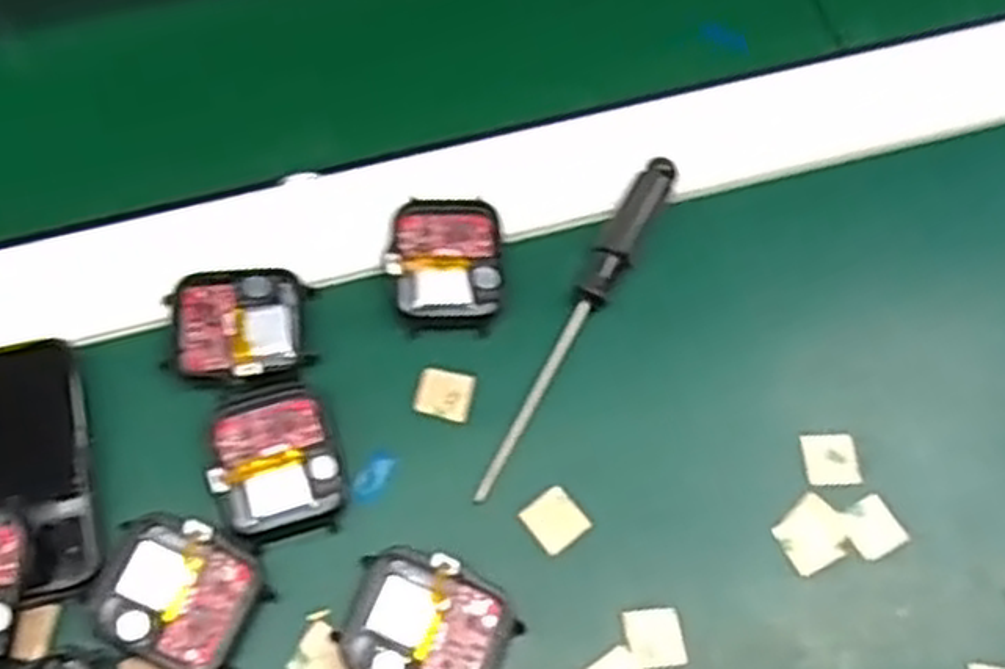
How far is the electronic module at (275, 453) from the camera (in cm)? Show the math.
Opposite edges: (275, 386), (275, 538)
Actual span across the view ≈ 4.6 cm
Apparent span = 538 − 386 = 152 px
Focal length ≈ 1090 px
Distance = focal length × actual span / apparent span = 1090 × 4.6 / 152 = 33.0 cm
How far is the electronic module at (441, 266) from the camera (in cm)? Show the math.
Opposite edges: (441, 200), (441, 329)
Actual span across the view ≈ 4.3 cm
Apparent span = 329 − 200 = 129 px
Distance = focal length × actual span / apparent span = 1090 × 4.3 / 129 = 36.3 cm
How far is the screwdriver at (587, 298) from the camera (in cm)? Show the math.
Opposite edges: (665, 157), (475, 504)
Actual span across the view ≈ 12.7 cm
Apparent span = √((665 − 475)² + (504 − 157)²) = 396 px
Distance = focal length × actual span / apparent span = 1090 × 12.7 / 396 = 35.0 cm
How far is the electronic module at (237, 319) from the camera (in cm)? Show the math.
Opposite edges: (166, 296), (310, 295)
Actual span across the view ≈ 4.6 cm
Apparent span = √((310 − 166)² + (296 − 295)²) = 144 px
Distance = focal length × actual span / apparent span = 1090 × 4.6 / 144 = 34.8 cm
